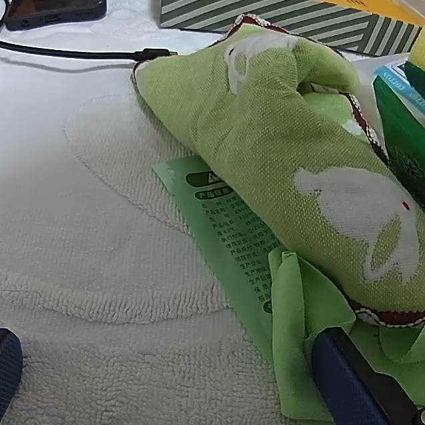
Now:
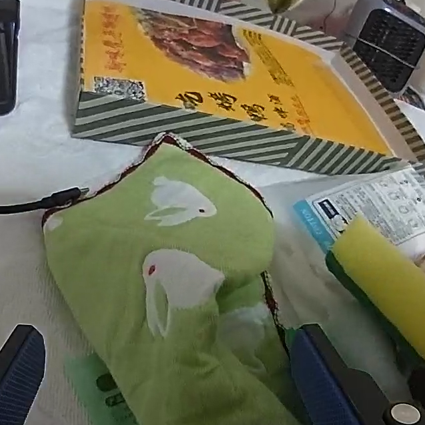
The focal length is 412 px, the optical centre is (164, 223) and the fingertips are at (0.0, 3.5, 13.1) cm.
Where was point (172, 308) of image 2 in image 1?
[250, 58]
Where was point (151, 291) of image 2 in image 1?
[232, 64]
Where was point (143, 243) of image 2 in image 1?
[225, 49]
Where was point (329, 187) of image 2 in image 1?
[405, 56]
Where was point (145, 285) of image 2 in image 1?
[227, 64]
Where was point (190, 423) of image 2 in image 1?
[276, 143]
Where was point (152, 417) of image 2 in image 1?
[237, 156]
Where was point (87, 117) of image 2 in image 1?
[171, 4]
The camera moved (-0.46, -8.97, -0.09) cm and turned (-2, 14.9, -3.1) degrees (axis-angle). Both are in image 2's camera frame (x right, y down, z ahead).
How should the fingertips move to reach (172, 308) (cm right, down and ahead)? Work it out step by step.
Same point in image 1: (250, 58)
Lens distortion: large, but it mostly cancels out here
With the camera's turn undone = (250, 58) rotated by (2, -14.9, 3.1) degrees = (151, 47)
Disparity in y = 47 - 308 = -261 px
Pixels from centre = 47 - 223 = -176 px
Depth = (focal length * move down - pixels from centre * move ahead) / disparity = (412 * (-8.97) - (-176) * (-0.09)) / (-261) = (-3695.64 - 15.84) / (-261) = -3711.48 / (-261) = 14.2 cm
Right of the camera = (x - centre x) * depth / focal length = (172 - 164) * 14.2 / 412 = 0.3 cm
Down from the camera = (y - centre y) * depth / focal length = (308 - 223) * 14.2 / 412 = 2.9 cm
Offset = (right, down, depth) - fingertips = (0.3, 2.9, 14.2) - (0.0, 3.5, 13.1) = (0.3, -0.6, 1.1) cm
Between the fingers? maybe
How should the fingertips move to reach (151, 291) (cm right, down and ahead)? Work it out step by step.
Same point in image 1: (232, 64)
Lens distortion: large, but it mostly cancels out here
With the camera's turn undone = (232, 64) rotated by (2, -14.9, 3.1) degrees = (133, 50)
Disparity in y = 50 - 291 = -241 px
Pixels from centre = 50 - 223 = -173 px
Depth = (focal length * move down - pixels from centre * move ahead) / disparity = (412 * (-8.97) - (-173) * (-0.09)) / (-241) = (-3695.64 - 15.57) / (-241) = -3711.21 / (-241) = 15.4 cm
Right of the camera = (x - centre x) * depth / focal length = (151 - 164) * 15.4 / 412 = -0.5 cm
Down from the camera = (y - centre y) * depth / focal length = (291 - 223) * 15.4 / 412 = 2.5 cm
Offset = (right, down, depth) - fingertips = (-0.5, 2.5, 15.4) - (0.0, 3.5, 13.1) = (-0.5, -1.0, 2.3) cm
Between the fingers? no
